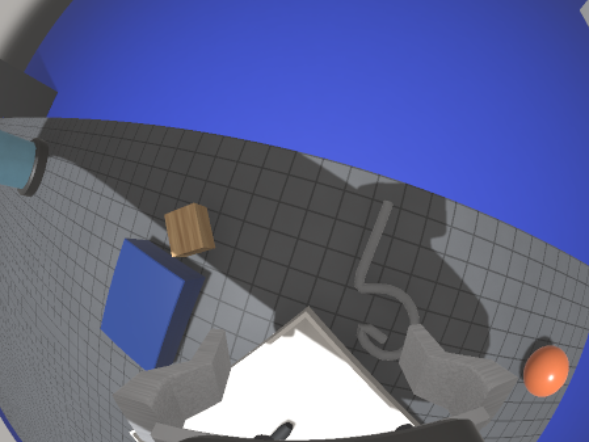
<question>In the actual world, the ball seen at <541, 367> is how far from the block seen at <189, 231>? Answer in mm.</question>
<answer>280 mm</answer>
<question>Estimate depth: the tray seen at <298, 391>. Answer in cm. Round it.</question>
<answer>15 cm</answer>
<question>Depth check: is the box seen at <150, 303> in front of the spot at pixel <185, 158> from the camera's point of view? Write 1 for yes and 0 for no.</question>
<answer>1</answer>
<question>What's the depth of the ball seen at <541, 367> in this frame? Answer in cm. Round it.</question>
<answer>10 cm</answer>
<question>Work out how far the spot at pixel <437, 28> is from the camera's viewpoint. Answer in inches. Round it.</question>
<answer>33 in</answer>
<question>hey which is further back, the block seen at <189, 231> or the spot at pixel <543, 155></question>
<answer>the spot at pixel <543, 155></answer>
